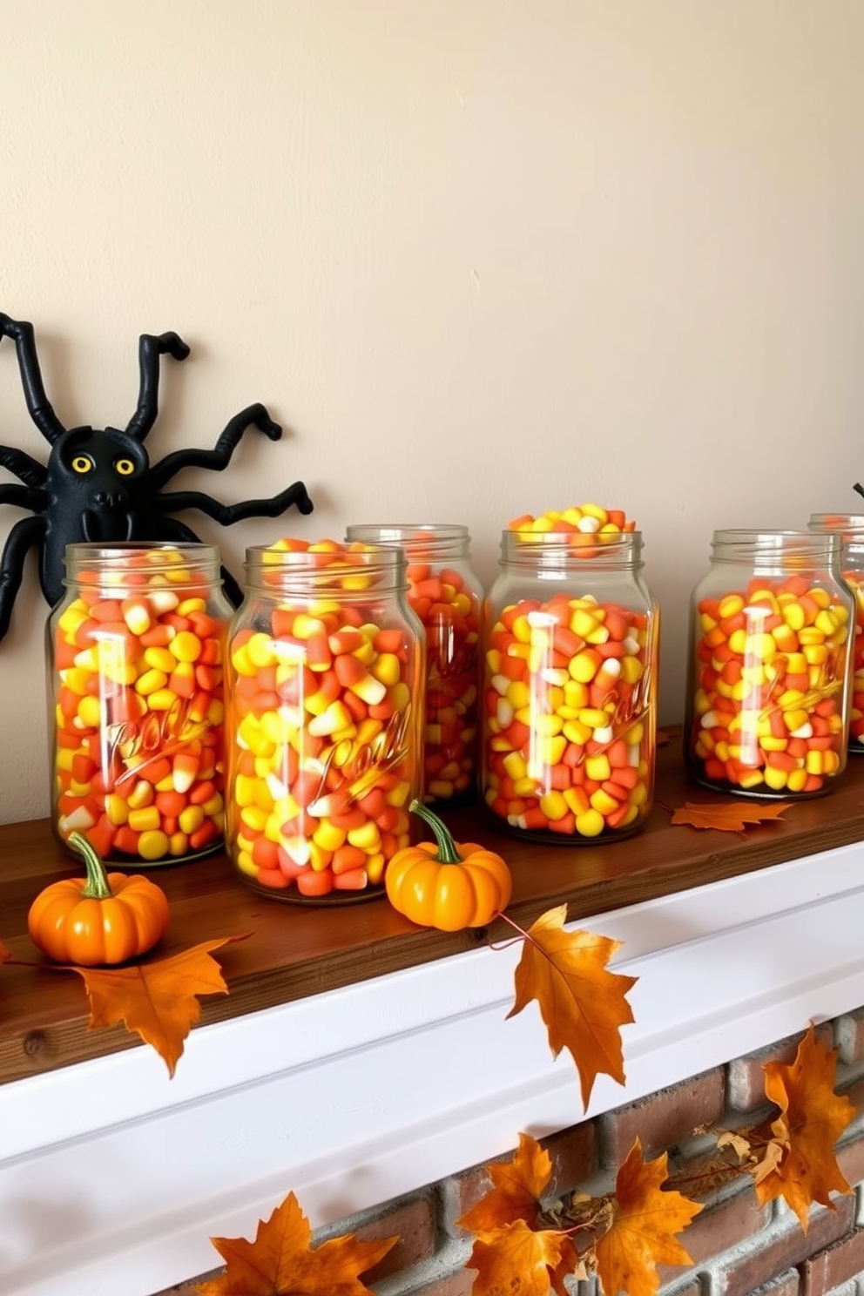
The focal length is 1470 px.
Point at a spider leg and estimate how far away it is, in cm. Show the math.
Position in the image: (232, 516)
Edge pixels: (162, 523), (313, 506)
Span in pixels = sqrt((313 - 162)**2 + (523 - 506)**2) = 152 px
Actual span ~ 8.6 cm
Depth = focal length * actual span / span in pixels = 1470 * 8.6 / 152 = 83.2 cm
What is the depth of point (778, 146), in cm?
104.4
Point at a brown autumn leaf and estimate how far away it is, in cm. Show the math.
Position in the image: (576, 995)
Edge pixels: (544, 915), (619, 1083)
Span in pixels = sqrt((619 - 544)**2 + (1083 - 915)**2) = 184 px
Actual span ~ 8.1 cm
Depth = focal length * actual span / span in pixels = 1470 * 8.1 / 184 = 64.7 cm
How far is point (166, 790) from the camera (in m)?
0.723
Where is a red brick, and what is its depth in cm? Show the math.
Position in the image: (661, 1117)
Edge pixels: (600, 1147), (723, 1088)
Span in pixels = sqrt((723 - 600)**2 + (1147 - 1088)**2) = 136 px
Actual span ~ 7.6 cm
Depth = focal length * actual span / span in pixels = 1470 * 7.6 / 136 = 82.1 cm
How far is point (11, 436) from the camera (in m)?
0.774
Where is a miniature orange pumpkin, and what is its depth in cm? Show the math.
Position in the image: (447, 880)
Edge pixels: (390, 860), (508, 902)
Span in pixels = sqrt((508 - 390)**2 + (902 - 860)**2) = 125 px
Actual span ~ 5.6 cm
Depth = focal length * actual span / span in pixels = 1470 * 5.6 / 125 = 65.9 cm
